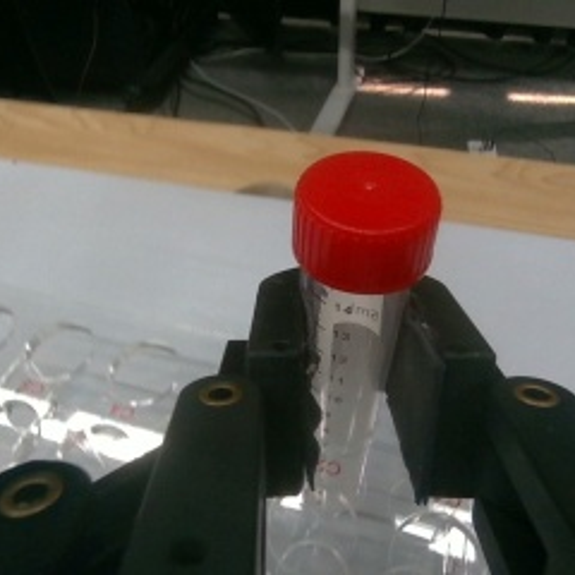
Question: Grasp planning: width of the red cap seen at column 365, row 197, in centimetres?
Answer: 1.6 cm

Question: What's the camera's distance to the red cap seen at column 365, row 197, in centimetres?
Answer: 6.0 cm

